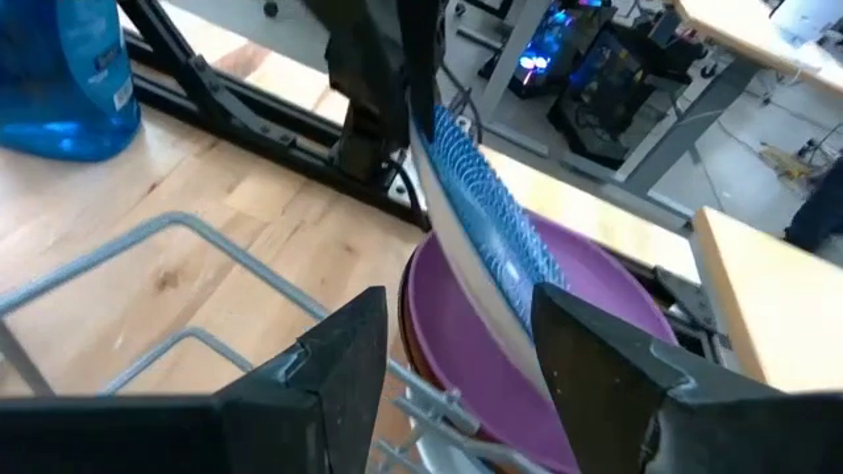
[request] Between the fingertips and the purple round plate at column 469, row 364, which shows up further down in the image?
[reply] the purple round plate at column 469, row 364
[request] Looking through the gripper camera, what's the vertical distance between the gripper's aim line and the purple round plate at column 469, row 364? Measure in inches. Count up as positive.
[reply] -4.0
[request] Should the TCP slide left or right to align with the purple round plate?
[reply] right
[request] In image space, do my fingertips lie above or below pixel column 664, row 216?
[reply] below
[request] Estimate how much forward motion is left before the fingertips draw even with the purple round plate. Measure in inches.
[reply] 4.5
